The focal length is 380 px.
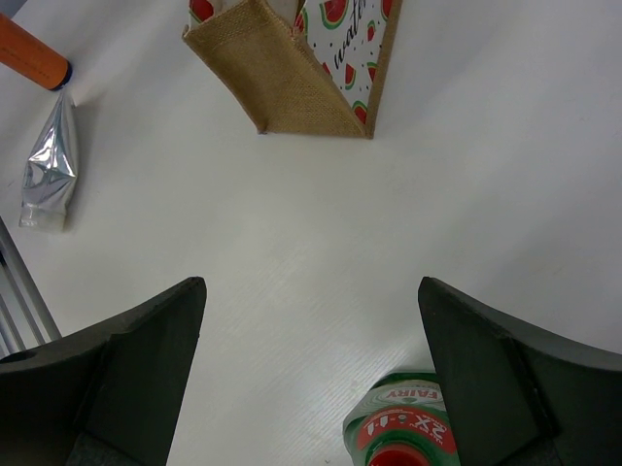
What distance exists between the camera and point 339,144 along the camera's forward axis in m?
0.41

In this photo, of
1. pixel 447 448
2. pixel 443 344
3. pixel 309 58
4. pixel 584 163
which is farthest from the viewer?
pixel 584 163

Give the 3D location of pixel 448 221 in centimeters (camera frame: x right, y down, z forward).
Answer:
(12.6, -1.5, 36.0)

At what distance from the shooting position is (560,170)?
339 mm

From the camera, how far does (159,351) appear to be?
4.20 inches

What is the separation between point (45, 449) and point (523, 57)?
1.473 ft

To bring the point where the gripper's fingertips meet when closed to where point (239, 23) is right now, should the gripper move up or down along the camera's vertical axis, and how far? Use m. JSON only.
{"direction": "up", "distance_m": 0.190}

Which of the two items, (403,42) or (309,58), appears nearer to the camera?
(309,58)

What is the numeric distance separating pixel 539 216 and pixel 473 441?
0.29 m

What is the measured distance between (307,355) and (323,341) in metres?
0.02

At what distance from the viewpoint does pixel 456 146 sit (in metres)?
0.37

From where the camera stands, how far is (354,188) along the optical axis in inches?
15.59

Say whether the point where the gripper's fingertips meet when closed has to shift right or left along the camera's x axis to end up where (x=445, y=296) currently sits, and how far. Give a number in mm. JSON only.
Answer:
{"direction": "right", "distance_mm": 43}

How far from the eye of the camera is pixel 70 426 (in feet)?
0.23

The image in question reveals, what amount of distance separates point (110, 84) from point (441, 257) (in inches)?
20.26

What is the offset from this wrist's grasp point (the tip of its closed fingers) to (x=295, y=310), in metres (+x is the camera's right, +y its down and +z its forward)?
(-0.018, 0.055, 0.239)

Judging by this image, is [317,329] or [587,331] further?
[317,329]

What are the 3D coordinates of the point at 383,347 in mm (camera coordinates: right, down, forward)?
(64, 103, 355)

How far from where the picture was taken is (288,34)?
0.899 ft

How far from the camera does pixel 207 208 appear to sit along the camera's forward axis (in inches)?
17.63

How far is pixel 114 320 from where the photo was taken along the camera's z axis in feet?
0.33

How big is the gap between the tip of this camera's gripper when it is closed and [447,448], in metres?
0.11

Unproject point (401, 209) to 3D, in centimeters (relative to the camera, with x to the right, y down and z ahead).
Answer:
(8.6, -2.8, 37.6)

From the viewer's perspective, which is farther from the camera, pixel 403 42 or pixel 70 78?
pixel 70 78

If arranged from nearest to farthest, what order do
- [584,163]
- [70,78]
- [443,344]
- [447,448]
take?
1. [443,344]
2. [447,448]
3. [584,163]
4. [70,78]

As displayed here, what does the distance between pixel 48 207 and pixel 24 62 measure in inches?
8.48

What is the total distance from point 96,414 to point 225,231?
364mm
